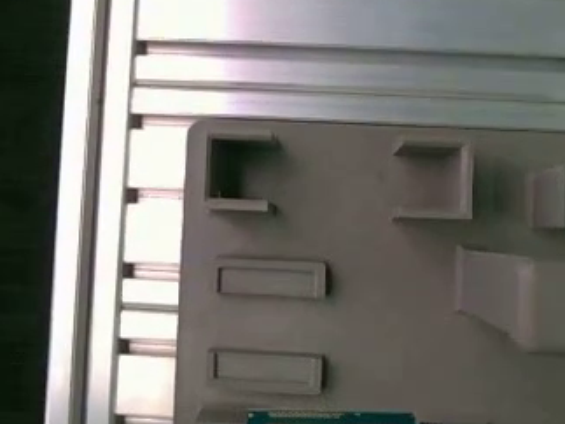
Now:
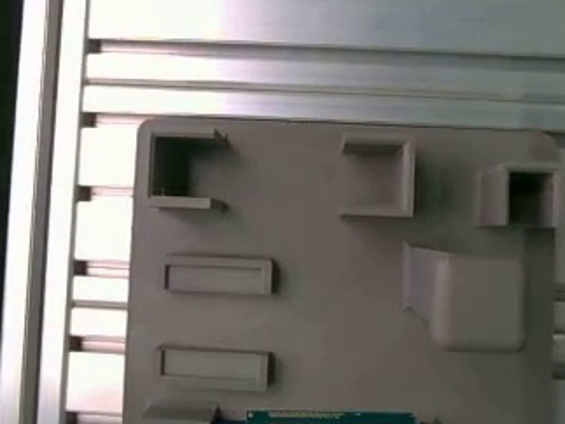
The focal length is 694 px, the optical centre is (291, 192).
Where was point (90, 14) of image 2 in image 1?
[138, 16]
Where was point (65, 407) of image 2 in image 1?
[114, 410]
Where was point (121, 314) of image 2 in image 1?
[170, 317]
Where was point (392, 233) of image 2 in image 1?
[444, 236]
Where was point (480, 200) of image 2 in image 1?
[533, 203]
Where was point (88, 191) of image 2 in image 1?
[135, 193]
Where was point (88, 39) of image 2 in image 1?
[136, 40]
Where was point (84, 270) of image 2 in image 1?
[132, 273]
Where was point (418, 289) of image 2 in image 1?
[478, 292]
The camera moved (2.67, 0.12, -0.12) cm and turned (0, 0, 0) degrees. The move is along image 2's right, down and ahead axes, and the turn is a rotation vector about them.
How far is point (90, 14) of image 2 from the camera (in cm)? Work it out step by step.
In image 1: (138, 16)
Lens distortion: small
Without the rotation = (138, 16) rotated by (0, 0, 0) degrees = (138, 16)
Parallax in x = 138 − 90 = 48 px
Pixels from centre = 138 − 291 = -153 px
Depth = (focal length × move right − pixels from centre × move ahead) ÷ parallax = (694 × 2.67 − (-153) × (-0.12)) ÷ 48 = (1852.98 − 18.36) ÷ 48 = 1834.62 ÷ 48 = 38.2 cm
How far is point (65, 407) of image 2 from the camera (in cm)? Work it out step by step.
In image 1: (114, 410)
Lens distortion: small
Without the rotation = (114, 410) rotated by (0, 0, 0) degrees = (114, 410)
Parallax in x = 114 − 65 = 49 px
Pixels from centre = 114 − 291 = -177 px
Depth = (focal length × move right − pixels from centre × move ahead) ÷ parallax = (694 × 2.67 − (-177) × (-0.12)) ÷ 49 = (1852.98 − 21.24) ÷ 49 = 1831.74 ÷ 49 = 37.4 cm
